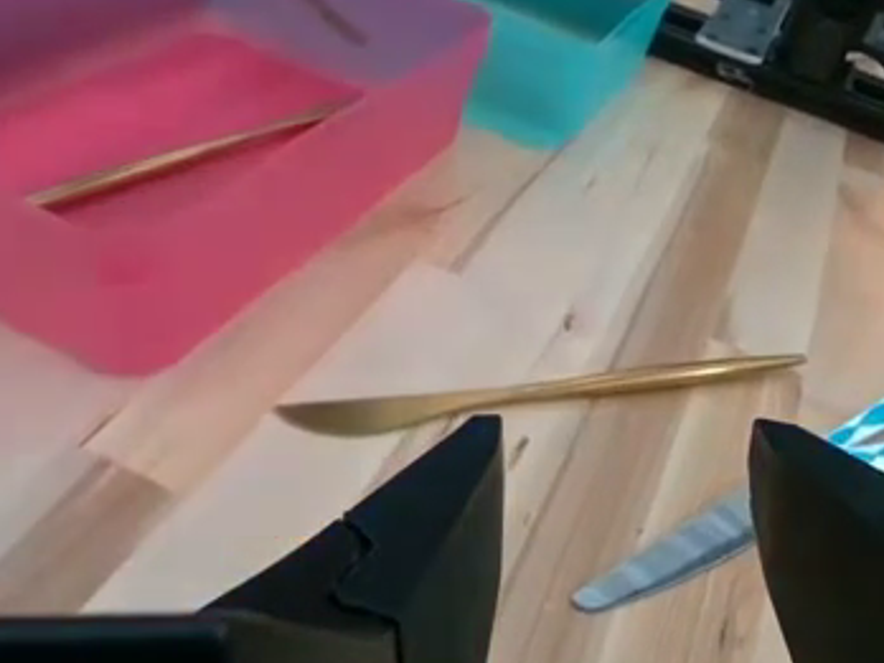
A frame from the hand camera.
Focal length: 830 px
| distance, fingertips to the slim metal utensil near [372, 415] | 19.5 centimeters |
| fingertip-to-thin gold stick near [118, 176] distance | 31.8 centimeters |
